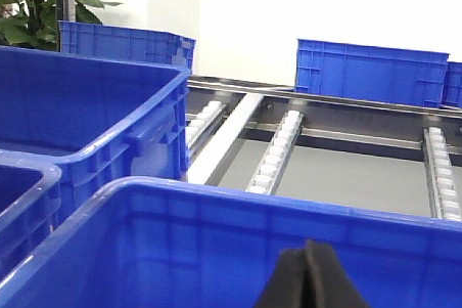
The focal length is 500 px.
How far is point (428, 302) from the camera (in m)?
0.448
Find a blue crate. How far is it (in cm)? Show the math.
Pixel: (332, 69)
Edges: (297, 65), (443, 80)
Size in the image = √((443 - 297)² + (80 - 65)²) = 147 px
Real size ≈ 42.8 cm
Depth = focal length · real size / size in the image = 500 · 42.8 / 147 = 145.6 cm
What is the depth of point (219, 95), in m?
1.135
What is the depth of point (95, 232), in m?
0.411
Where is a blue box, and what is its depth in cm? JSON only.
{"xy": [123, 304], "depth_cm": 47.6}
